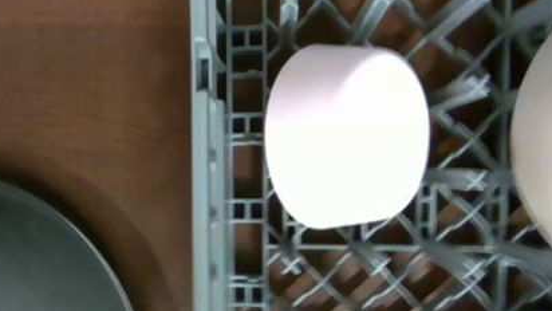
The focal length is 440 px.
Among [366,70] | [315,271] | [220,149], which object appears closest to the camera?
[366,70]

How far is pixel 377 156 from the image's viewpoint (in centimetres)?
24.9

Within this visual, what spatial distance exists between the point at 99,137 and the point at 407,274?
0.905 feet

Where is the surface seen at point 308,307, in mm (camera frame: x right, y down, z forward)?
(25, 122, 348)

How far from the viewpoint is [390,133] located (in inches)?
9.79

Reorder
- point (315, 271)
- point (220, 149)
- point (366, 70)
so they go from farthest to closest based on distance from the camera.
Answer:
point (315, 271) > point (220, 149) > point (366, 70)

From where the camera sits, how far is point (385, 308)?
0.350m

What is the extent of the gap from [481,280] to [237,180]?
7.82 inches

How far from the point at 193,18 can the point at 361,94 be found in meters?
0.108

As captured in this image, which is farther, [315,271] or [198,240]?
[315,271]

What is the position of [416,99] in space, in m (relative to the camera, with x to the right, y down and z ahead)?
(0.075, -0.030, 0.253)

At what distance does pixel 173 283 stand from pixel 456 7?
289 mm

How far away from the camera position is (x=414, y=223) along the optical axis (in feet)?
1.128

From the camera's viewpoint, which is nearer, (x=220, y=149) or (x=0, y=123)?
(x=220, y=149)

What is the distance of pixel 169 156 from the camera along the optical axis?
36.2cm

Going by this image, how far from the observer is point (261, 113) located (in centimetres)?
34.3

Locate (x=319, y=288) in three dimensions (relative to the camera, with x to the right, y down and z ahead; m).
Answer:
(0.033, 0.106, 0.346)

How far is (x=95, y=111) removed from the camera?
0.362 m

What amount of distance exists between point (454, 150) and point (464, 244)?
0.071 metres

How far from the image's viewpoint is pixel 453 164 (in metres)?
0.347

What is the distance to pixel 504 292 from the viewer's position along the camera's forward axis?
1.130 ft

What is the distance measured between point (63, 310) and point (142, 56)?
0.234 meters

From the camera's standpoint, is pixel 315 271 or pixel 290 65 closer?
pixel 290 65
